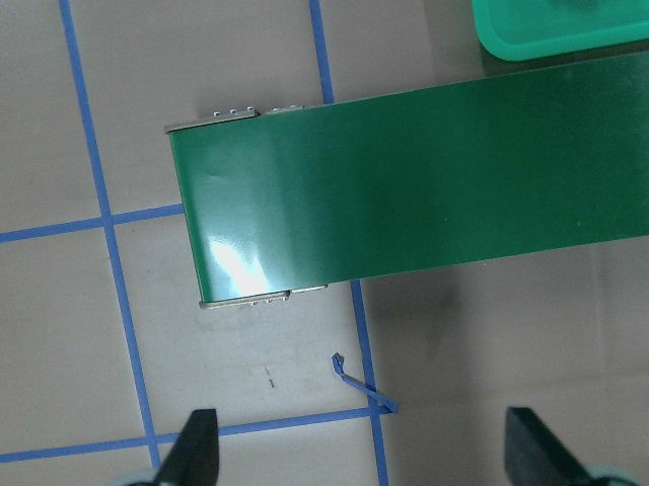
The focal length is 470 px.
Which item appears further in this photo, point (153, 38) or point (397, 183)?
point (153, 38)

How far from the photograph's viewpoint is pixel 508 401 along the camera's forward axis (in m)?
0.48

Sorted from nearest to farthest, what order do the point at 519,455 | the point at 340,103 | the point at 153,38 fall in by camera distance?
the point at 519,455 < the point at 340,103 < the point at 153,38

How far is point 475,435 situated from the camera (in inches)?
19.27

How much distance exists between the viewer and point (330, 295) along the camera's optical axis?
1.565ft

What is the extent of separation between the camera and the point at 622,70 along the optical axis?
377 mm

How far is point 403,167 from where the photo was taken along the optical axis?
15.36 inches

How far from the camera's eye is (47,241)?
0.48 m

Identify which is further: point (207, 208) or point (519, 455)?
point (207, 208)

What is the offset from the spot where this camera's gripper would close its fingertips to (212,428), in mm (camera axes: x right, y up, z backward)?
(-46, 4, 23)

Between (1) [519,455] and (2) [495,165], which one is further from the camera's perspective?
(2) [495,165]

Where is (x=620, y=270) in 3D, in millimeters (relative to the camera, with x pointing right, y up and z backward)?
(290, -28, -466)

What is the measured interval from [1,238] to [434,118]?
1.457 feet

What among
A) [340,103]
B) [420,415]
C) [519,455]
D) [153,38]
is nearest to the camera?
[519,455]

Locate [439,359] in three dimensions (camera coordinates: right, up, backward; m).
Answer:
(0.114, -0.121, -0.481)

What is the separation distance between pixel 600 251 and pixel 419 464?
287 millimetres

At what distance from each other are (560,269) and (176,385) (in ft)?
1.34

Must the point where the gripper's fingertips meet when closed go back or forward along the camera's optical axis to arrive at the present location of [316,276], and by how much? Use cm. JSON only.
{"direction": "forward", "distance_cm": 24.0}

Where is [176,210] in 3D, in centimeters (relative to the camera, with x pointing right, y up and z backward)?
(-15.3, 3.3, -47.2)

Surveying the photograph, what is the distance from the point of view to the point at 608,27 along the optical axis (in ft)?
1.44

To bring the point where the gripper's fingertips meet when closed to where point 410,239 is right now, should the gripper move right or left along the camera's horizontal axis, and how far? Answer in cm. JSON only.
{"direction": "right", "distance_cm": 5.7}

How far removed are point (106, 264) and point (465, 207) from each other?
1.170 ft

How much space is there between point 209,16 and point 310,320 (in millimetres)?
315

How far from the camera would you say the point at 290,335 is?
0.48 metres

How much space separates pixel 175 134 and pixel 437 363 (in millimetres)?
335

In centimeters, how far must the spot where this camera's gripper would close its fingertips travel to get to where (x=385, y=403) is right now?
34.4

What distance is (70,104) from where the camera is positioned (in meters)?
0.46
